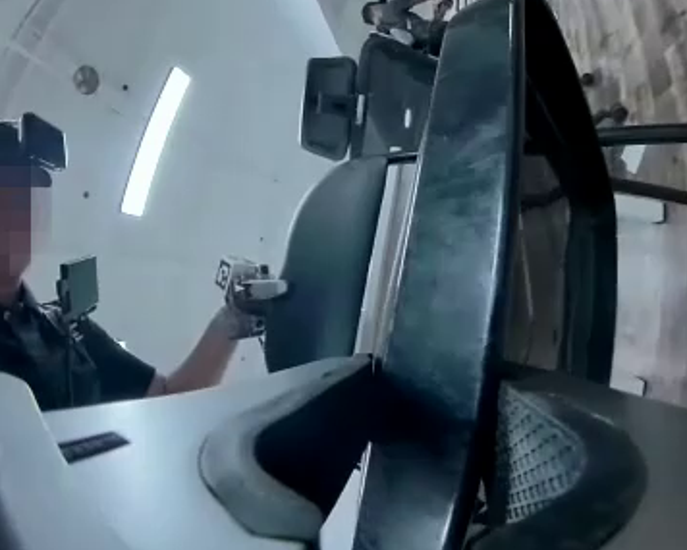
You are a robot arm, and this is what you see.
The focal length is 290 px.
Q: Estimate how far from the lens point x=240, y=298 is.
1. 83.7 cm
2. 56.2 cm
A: 2.
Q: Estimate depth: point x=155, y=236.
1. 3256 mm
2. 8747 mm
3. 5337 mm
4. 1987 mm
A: 1.
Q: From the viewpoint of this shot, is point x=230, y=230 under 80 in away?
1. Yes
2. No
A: 2.
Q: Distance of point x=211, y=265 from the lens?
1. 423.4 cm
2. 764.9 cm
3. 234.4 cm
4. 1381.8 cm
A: 1.
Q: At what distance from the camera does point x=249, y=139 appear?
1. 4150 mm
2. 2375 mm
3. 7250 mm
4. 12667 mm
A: 1.
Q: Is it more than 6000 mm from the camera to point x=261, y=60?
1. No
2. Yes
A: 1.
